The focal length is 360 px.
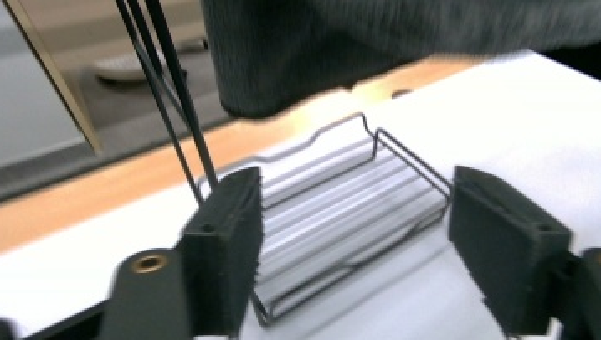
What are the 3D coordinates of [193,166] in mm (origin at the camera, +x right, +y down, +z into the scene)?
(-124, -4, 432)

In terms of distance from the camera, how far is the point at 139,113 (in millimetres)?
1601

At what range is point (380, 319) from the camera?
0.927ft

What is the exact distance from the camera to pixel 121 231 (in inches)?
14.23

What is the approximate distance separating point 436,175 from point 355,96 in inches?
8.48

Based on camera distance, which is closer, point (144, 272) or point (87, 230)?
point (144, 272)

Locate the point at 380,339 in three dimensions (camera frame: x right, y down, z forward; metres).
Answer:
(0.061, 0.128, 0.271)

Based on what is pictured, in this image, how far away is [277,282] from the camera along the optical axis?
312mm

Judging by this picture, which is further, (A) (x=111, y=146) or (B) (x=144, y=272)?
(A) (x=111, y=146)

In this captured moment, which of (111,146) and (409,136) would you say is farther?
(111,146)

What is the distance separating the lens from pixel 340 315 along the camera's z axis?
0.287 m

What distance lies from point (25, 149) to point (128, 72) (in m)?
0.545

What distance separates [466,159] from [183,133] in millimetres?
1245

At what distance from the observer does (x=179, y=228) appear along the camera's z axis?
0.360 metres

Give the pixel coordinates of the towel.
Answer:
(399,29)

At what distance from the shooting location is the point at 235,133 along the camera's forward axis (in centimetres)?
48.8

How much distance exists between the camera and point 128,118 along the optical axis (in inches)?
62.04

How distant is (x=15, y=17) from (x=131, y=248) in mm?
1093
